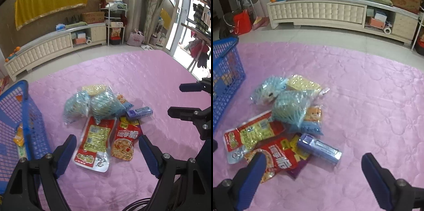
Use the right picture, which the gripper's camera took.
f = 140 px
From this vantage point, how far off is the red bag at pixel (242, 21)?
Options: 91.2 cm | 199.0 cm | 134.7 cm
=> 134.7 cm
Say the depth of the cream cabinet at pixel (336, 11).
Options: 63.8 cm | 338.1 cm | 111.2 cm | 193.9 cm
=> 111.2 cm
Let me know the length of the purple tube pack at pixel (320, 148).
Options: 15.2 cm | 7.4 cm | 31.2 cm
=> 7.4 cm
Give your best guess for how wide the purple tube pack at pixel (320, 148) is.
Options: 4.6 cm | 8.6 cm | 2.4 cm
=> 2.4 cm
